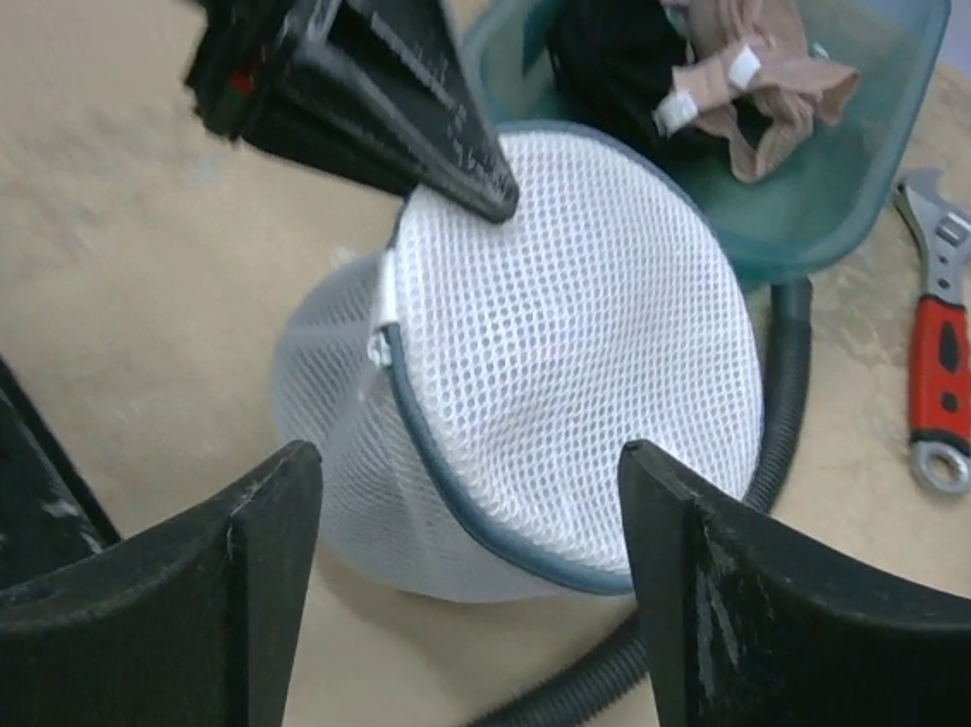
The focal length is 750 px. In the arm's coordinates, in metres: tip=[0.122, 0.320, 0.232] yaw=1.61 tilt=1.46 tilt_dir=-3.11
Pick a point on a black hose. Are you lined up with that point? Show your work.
Black hose: at (607, 676)
Going straight down, the gripper lands at: (432, 671)
Gap right in the image ≈ 0.076 m
Gap up in the image ≈ -0.004 m
Image right, in the arm's axes = (cos(yaw), sin(yaw)) = (cos(1.61), sin(1.61)) = (-0.039, 0.999)
Image up, in the arm's axes = (-sin(yaw), cos(yaw)) = (-0.999, -0.039)
Move = gap right × image right + gap up × image up = 0.076 × (-0.039, 0.999) + (-0.004) × (-0.999, -0.039) = (0.001, 0.076) m
Target = tip + move = (0.122, 0.320) + (0.001, 0.076) = (0.123, 0.396) m
Distance to move = √(0.001² + 0.076²) = 0.076 m
Lined up (within 0.02 m)? 0.076 ≥ 0.02, so no
